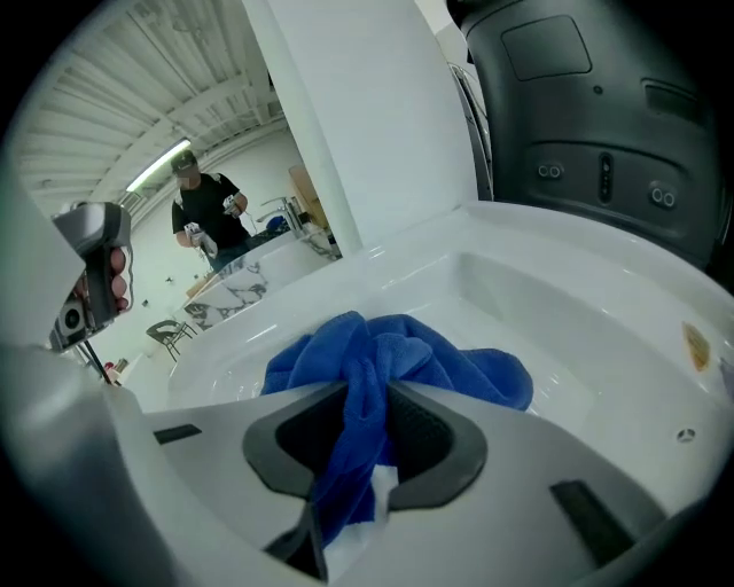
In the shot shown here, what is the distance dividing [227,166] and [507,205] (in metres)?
3.837

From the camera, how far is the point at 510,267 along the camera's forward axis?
13.3cm

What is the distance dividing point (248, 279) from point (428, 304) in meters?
0.435

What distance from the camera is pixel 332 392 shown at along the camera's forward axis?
0.287ft

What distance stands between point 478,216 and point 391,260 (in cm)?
15.7

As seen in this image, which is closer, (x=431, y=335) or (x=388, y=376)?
(x=388, y=376)

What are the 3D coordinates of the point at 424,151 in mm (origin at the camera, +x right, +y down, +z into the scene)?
(78, -199, 192)

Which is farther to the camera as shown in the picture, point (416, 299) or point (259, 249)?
point (259, 249)

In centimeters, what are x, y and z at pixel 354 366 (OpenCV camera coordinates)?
(-0.9, 4.5, 10.7)

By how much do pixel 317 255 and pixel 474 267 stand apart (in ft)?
1.262

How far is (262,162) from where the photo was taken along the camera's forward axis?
7.389 feet

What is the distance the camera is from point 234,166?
2113 millimetres

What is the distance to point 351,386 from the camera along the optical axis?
0.099 metres

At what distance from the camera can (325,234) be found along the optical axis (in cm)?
43.5

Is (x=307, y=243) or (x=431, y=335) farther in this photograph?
(x=307, y=243)

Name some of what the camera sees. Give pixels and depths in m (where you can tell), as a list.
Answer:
- white slanted panel (356, 125)
- towel (395, 351): 0.113 m
- dark machine (595, 116)
- person (209, 211)

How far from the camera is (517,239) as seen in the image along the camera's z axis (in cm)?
15.5

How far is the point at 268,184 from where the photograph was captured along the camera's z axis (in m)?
2.447
